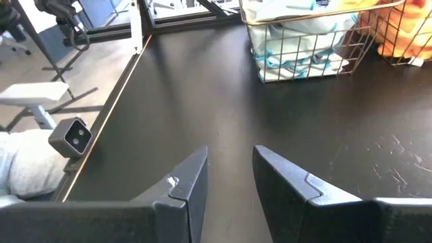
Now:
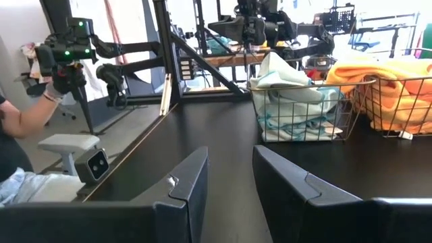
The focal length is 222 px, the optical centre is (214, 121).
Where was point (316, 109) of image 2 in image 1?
[325, 42]
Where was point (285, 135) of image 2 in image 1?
[287, 73]
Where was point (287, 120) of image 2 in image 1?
[291, 57]
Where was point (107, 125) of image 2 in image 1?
[71, 58]
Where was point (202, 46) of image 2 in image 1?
out of view
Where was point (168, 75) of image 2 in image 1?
[133, 0]
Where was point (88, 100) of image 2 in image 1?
[38, 32]
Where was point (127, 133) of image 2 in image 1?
[96, 66]
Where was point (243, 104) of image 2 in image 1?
[229, 31]
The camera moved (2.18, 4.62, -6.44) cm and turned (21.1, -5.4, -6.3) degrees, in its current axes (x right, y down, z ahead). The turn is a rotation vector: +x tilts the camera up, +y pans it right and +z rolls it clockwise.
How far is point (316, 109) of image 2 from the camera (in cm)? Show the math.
Match in image 1: (325, 42)
Lens distortion: small
Corrected for the turn = (325, 42) rotated by (-21.1, 5.4, 6.3) degrees = (350, 139)
Disparity in x = 350 - 316 = 34 px
Pixels from centre = 350 - 214 = 136 px
Depth = (focal length · move right - pixels from centre · move ahead) / disparity = (222 · 2.18 - 136 · (-6.44)) / 34 = (483.96 - (-875.84)) / 34 = 1359.8 / 34 = 40.0 cm
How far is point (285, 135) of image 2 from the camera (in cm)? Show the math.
Match in image 1: (287, 73)
Lens distortion: small
Corrected for the turn = (287, 73) rotated by (-21.1, 5.4, 6.3) degrees = (311, 165)
Disparity in y = 165 - 135 = 30 px
Pixels from centre = 165 - 121 = 44 px
Depth = (focal length · move down - pixels from centre · move ahead) / disparity = (222 · 4.62 - 44 · (-6.44)) / 30 = (1025.64 - (-283.36)) / 30 = 1309 / 30 = 43.6 cm
